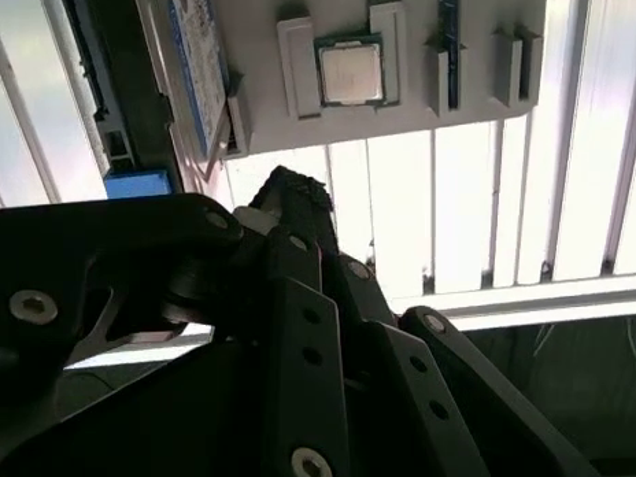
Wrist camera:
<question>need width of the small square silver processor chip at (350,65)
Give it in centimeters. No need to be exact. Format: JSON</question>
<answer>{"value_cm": 3}</answer>
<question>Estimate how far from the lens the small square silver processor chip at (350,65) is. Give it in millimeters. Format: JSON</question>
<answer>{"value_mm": 287}</answer>
